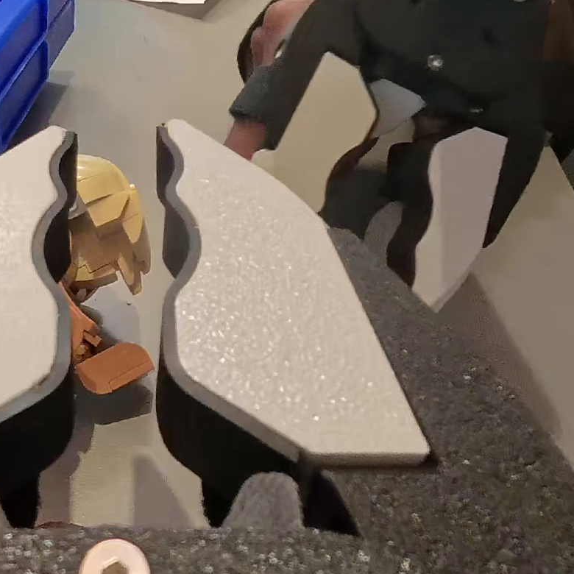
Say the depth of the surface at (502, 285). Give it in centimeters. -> 31 centimeters
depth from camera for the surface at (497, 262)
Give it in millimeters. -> 319 millimeters
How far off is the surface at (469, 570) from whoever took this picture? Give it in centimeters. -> 7 centimeters
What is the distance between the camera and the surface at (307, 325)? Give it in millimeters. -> 84 millimeters
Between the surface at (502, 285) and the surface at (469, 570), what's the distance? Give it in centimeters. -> 26 centimeters
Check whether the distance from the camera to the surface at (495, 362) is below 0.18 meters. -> No
